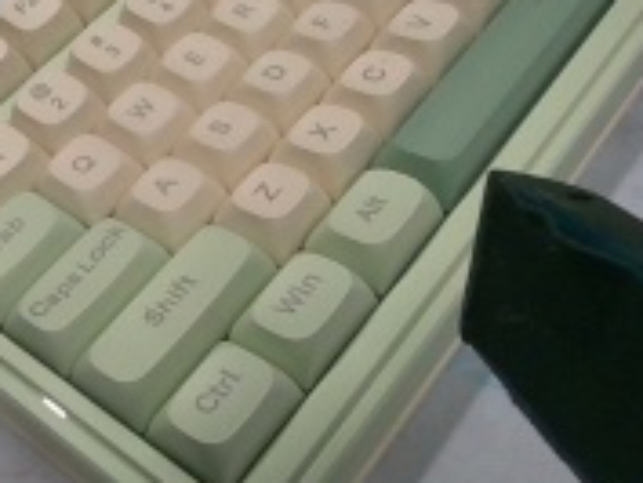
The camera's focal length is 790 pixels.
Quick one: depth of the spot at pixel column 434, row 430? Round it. 16 cm
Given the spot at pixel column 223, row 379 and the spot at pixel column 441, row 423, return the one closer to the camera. the spot at pixel column 223, row 379
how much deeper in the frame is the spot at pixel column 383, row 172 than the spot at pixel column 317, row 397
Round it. 2 cm
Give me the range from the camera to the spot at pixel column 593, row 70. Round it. 18 cm
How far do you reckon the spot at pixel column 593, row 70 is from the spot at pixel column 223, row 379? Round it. 11 cm
